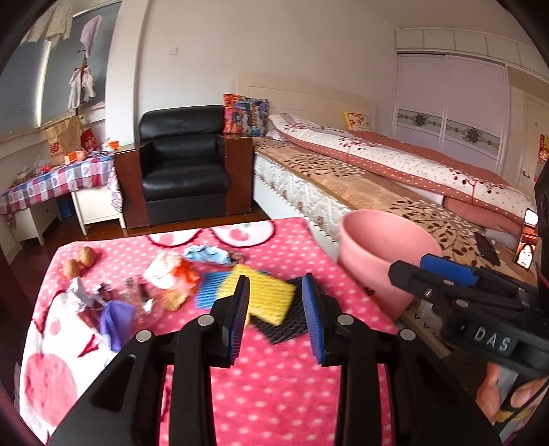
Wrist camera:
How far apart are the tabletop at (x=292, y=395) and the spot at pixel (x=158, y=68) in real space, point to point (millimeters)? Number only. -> 2184
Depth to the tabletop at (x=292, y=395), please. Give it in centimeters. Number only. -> 15.1
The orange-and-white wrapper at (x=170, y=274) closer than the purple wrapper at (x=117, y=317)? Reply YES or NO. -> NO
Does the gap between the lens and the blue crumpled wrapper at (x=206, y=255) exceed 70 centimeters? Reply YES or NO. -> NO
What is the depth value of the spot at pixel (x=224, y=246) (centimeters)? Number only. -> 35.2
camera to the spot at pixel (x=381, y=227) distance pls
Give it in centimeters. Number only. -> 46.4
